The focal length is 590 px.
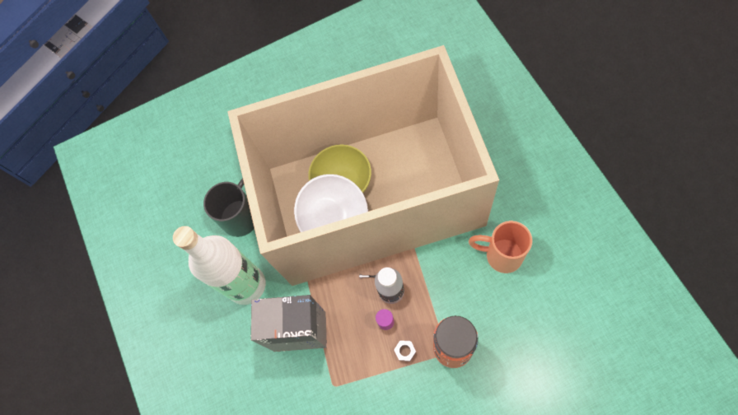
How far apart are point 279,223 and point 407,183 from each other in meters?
0.258

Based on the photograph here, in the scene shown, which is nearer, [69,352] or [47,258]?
[69,352]

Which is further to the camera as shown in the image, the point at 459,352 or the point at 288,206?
the point at 288,206

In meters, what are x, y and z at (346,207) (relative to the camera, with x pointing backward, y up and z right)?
(-1.093, 0.001, -0.042)

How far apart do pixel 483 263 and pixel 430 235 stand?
11.5 centimetres

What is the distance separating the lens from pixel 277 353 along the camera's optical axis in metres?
1.061

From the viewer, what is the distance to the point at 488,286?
3.496ft

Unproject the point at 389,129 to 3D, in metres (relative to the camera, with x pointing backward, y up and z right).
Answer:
(-1.180, 0.156, 0.040)

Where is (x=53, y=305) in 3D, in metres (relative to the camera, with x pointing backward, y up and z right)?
(-2.127, -0.355, -1.138)

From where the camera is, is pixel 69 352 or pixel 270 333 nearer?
pixel 270 333

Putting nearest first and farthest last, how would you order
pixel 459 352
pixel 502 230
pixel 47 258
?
pixel 459 352 → pixel 502 230 → pixel 47 258

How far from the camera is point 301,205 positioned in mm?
1057

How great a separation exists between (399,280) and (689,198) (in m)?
1.487

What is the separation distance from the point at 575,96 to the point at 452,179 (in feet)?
4.224

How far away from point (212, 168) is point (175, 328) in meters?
0.327

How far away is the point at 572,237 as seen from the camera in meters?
1.082

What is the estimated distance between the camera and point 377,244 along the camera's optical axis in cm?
101.7

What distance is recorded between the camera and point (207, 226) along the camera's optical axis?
1160 millimetres

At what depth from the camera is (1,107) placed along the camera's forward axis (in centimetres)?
205.3

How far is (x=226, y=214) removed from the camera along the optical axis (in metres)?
1.161

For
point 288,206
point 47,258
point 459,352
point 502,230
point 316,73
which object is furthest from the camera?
point 47,258

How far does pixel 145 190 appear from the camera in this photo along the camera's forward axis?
1.202 meters

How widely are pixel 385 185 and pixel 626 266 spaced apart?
463 millimetres
